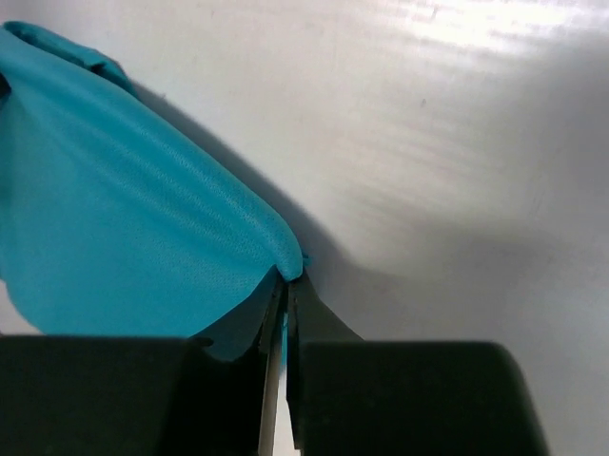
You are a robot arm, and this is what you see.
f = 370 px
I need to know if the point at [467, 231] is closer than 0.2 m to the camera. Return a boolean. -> true
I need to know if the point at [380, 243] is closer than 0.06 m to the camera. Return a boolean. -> false
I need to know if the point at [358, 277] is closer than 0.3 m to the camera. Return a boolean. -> true
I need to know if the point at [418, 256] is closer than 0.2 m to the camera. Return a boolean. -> true
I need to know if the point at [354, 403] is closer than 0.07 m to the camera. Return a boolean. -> true
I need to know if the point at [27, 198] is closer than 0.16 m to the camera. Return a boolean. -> false
